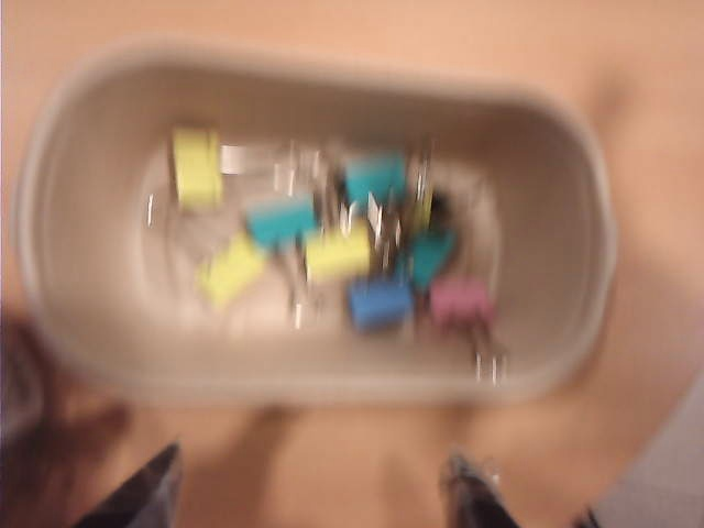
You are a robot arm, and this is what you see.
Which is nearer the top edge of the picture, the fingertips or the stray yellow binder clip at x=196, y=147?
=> The stray yellow binder clip at x=196, y=147.
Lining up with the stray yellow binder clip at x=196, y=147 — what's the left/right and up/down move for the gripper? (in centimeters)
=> Left 5.2 centimeters, then up 2.8 centimeters.
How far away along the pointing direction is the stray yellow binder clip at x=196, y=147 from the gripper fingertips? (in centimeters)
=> 11.7 centimeters.
